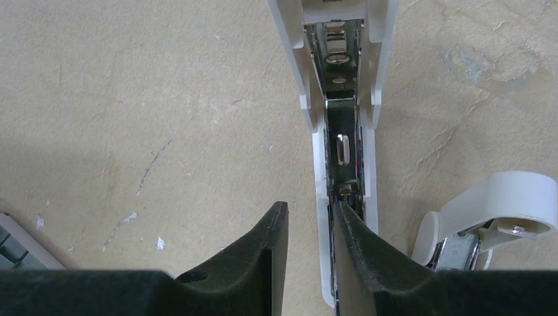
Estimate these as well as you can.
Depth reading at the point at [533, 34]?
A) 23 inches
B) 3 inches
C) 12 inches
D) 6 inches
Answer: D)
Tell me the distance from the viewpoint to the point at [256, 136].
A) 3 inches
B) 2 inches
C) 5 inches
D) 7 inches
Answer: D)
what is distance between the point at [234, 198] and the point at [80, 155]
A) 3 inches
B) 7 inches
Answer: A)
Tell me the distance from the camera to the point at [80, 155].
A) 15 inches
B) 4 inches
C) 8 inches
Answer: C)
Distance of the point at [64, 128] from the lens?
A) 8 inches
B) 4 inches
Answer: A)
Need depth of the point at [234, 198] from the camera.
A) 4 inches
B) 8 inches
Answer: B)
